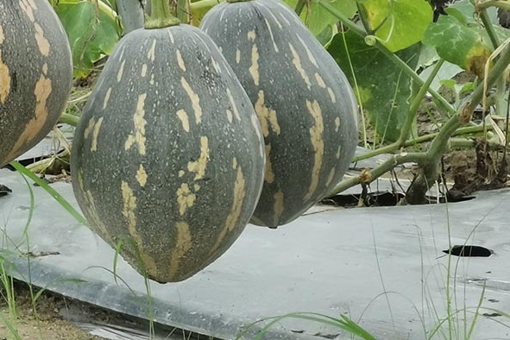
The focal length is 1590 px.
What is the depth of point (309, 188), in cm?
148.5
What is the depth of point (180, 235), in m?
1.36
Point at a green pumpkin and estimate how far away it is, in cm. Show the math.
Pixel: (167, 153)
Edge pixels: (166, 28), (171, 280)
Apparent span = √((171 − 166)² + (280 − 28)²) = 252 px
Actual span ≈ 21.6 cm
Distance from the camera = focal length × actual span / apparent span = 1590 × 21.6 / 252 = 136.3 cm
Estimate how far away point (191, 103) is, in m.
1.34
